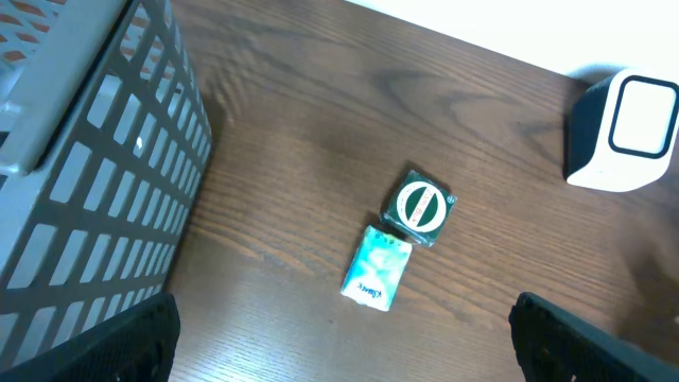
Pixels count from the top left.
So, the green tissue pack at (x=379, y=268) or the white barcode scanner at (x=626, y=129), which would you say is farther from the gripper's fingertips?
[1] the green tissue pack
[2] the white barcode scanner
2
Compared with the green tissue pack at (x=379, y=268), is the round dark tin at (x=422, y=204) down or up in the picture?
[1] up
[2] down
1
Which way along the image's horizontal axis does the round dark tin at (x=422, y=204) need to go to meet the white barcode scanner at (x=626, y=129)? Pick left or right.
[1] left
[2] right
2
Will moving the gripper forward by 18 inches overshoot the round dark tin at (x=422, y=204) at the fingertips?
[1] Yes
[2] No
1
